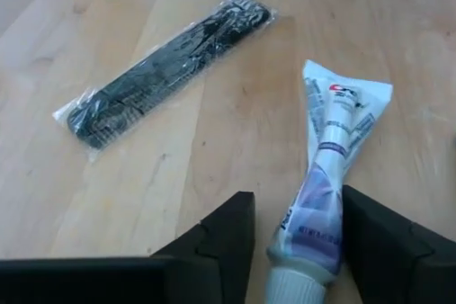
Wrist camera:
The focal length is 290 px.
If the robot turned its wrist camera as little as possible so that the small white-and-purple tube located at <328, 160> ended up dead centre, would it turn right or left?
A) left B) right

B)

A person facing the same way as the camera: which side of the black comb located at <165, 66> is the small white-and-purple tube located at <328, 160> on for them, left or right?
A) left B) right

B)

